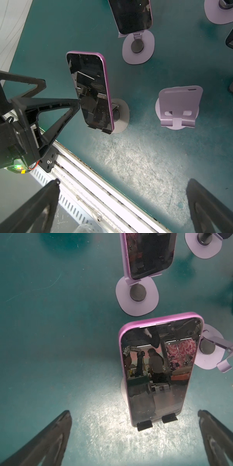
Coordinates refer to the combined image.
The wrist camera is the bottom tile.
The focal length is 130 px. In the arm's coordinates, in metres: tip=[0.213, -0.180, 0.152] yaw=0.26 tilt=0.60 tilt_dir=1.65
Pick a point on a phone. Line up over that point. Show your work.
Phone: pixel (160, 370)
Spot straight below the gripper: (127, 401)
Offset right in the picture ≈ 0.028 m
Offset up in the picture ≈ 0.033 m
Picture right, in the arm's axes = (cos(yaw), sin(yaw)) = (cos(0.26), sin(0.26)) = (0.966, 0.257)
Picture up, in the arm's axes = (-sin(yaw), cos(yaw)) = (-0.257, 0.966)
Move = offset right × picture right + offset up × picture up = 0.028 × (0.966, 0.257) + 0.033 × (-0.257, 0.966) = (0.019, 0.039) m
New position = tip + move = (0.213, -0.180) + (0.019, 0.039) = (0.232, -0.141) m
Distance to move = √(0.019² + 0.039²) = 0.043 m
Lined up before the move (within 0.02 m)? 0.043 ≥ 0.02, so no
